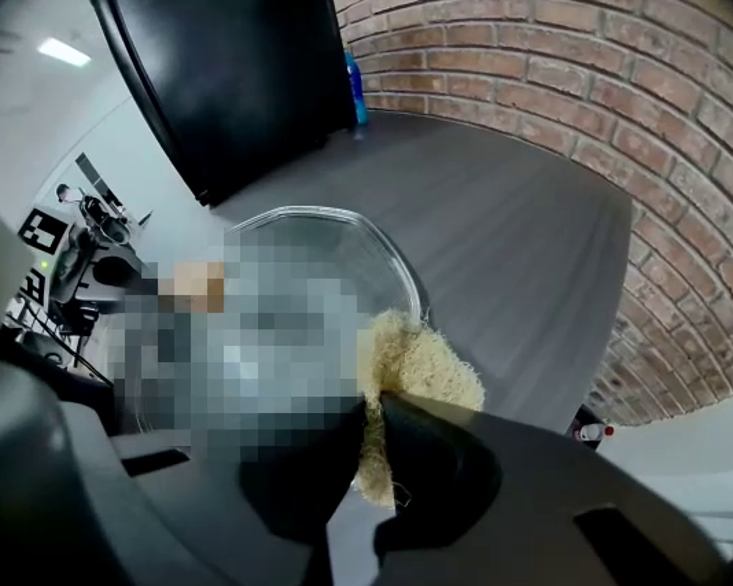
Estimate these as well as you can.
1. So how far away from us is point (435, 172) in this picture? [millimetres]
254 mm
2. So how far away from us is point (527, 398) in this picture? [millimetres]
101 mm
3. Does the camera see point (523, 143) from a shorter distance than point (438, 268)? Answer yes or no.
no
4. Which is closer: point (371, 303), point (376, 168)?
point (371, 303)
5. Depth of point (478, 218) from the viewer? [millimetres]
191 mm
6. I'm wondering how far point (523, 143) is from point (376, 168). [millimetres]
315 mm
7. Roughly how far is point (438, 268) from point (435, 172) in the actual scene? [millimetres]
176 mm
